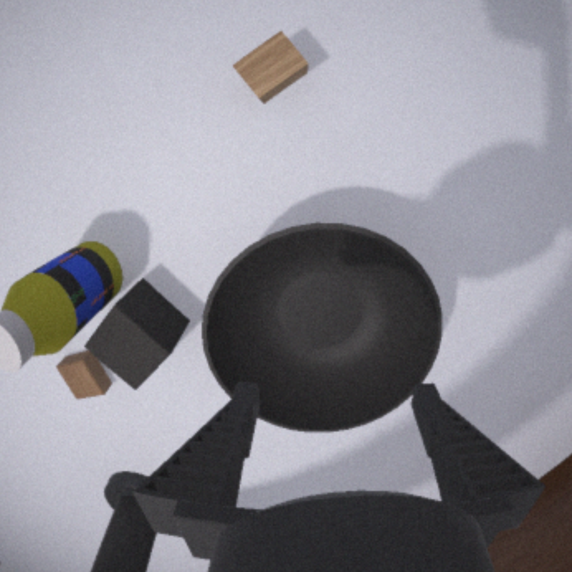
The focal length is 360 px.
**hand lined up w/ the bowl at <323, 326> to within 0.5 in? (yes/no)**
no

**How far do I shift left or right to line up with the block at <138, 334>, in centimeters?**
11.6 cm to the left

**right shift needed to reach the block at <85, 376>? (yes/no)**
no

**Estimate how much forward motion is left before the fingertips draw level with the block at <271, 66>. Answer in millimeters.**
80 mm

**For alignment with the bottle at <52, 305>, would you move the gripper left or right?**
left

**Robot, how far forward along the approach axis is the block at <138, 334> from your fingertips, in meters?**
0.061 m

